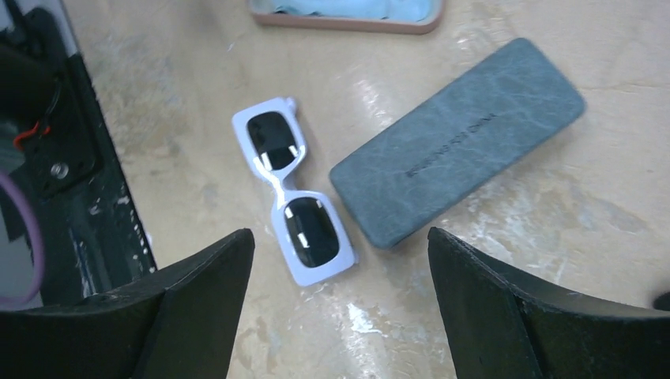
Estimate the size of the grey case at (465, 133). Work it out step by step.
Real span ≈ 15.8 cm
Edge pixels: (351, 214), (557, 70)
Span in the image = √((557 − 351)² + (214 − 70)²) = 251 px
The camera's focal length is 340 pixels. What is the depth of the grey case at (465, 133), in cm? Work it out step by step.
Depth = focal length × real span / span in the image = 340 × 15.8 / 251 = 21.4 cm
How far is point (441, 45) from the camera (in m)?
0.267
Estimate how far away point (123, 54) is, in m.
0.335
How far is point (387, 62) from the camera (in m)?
0.274
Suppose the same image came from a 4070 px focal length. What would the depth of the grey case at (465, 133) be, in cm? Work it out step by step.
Depth = focal length × real span / span in the image = 4070 × 15.8 / 251 = 256.2 cm
